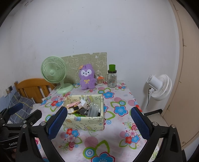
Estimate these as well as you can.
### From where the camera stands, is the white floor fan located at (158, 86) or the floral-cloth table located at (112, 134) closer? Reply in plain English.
That's the floral-cloth table.

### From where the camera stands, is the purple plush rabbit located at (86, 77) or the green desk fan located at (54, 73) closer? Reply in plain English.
That's the green desk fan.

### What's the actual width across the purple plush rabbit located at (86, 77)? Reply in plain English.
Somewhere near 12.4 cm.

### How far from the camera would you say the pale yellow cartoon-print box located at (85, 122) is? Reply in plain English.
27.1 cm from the camera.

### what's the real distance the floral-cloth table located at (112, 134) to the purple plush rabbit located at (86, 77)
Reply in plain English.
Just about 46.5 cm.

